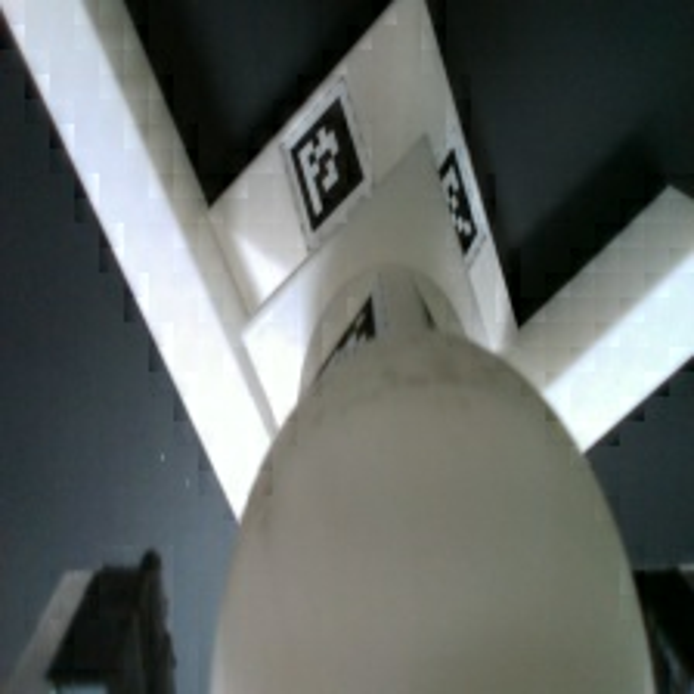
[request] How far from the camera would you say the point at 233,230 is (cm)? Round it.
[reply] ~18 cm
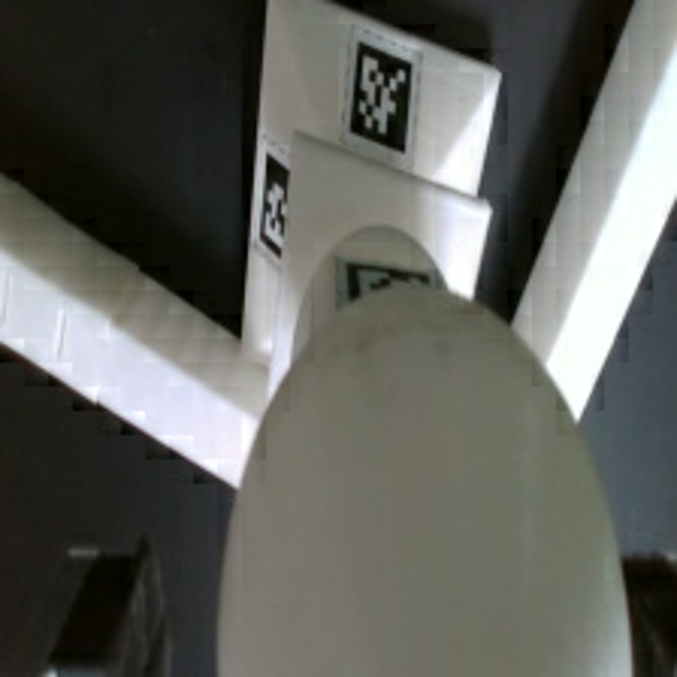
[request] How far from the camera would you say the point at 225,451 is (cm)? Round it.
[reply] ~19 cm
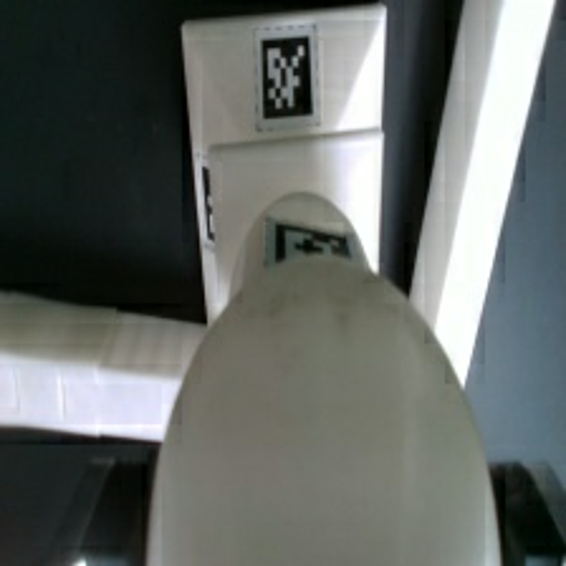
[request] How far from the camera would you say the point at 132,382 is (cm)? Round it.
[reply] ~18 cm
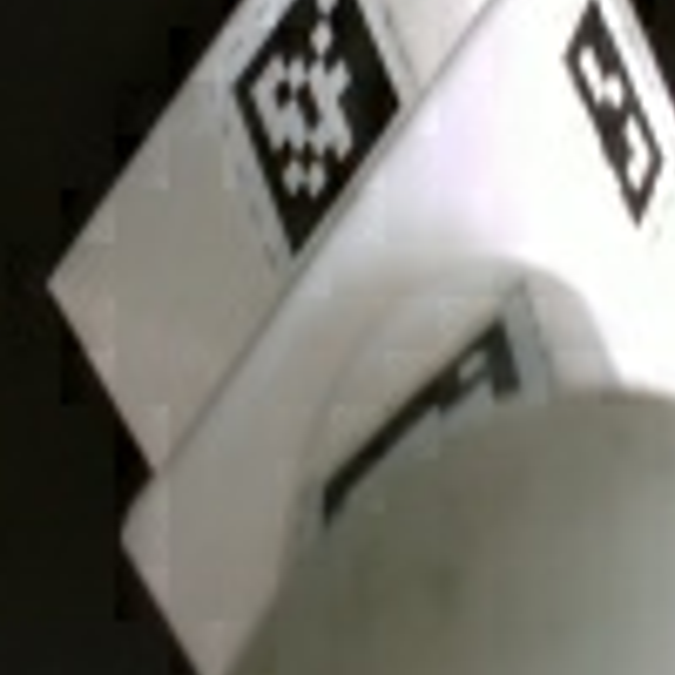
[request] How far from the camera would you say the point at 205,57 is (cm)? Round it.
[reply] ~17 cm
